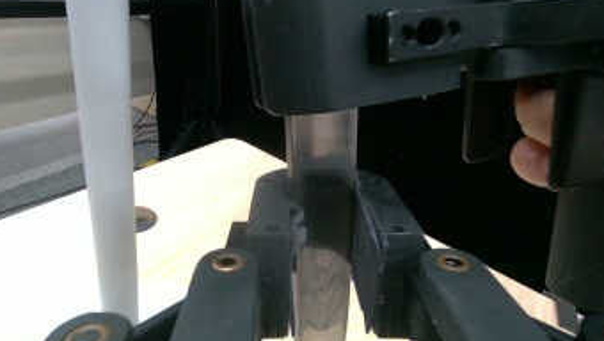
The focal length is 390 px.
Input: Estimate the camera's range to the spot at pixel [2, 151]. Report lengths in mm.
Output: 1426 mm
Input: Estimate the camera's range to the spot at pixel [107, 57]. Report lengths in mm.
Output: 130 mm
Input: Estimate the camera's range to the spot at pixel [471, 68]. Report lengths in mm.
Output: 81 mm
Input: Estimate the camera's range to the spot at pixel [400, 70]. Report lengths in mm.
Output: 76 mm
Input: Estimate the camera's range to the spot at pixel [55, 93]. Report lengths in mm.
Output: 1381 mm
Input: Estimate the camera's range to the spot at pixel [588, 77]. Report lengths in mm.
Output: 84 mm
